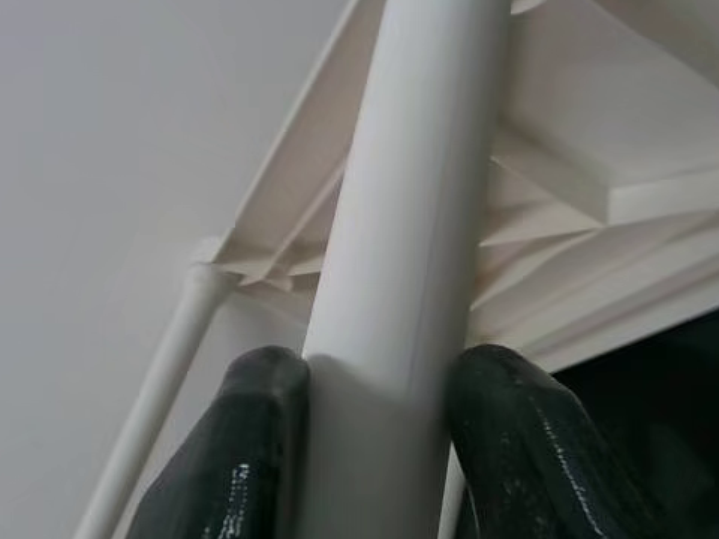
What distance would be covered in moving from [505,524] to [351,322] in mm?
42

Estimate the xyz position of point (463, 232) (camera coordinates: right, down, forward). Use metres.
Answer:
(0.018, -0.006, 0.108)

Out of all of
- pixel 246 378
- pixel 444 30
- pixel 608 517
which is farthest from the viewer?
pixel 444 30

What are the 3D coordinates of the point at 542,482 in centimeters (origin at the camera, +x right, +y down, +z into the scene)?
(1.9, 2.2, 6.4)

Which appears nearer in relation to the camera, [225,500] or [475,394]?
[225,500]

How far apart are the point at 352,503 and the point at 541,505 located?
3.2 cm

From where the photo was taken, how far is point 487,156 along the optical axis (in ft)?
0.387

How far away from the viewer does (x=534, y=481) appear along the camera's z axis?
2.56 inches

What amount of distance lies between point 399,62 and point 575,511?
0.088 meters

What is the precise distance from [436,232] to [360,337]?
0.074 ft

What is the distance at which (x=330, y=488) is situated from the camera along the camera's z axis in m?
0.087

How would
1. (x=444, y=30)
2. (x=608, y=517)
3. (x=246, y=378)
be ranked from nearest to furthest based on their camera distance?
(x=608, y=517) < (x=246, y=378) < (x=444, y=30)

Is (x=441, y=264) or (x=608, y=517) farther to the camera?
(x=441, y=264)

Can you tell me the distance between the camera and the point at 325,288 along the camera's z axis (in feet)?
0.354

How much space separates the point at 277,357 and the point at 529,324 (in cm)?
28.8

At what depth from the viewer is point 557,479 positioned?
6.3 cm

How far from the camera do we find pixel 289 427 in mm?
80

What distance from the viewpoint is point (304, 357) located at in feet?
0.343

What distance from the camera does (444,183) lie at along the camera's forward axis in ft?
0.358

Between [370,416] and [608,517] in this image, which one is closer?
[608,517]

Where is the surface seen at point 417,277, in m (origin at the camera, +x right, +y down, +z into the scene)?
(0.009, 0.001, 0.101)

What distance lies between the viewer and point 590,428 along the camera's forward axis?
2.72 inches
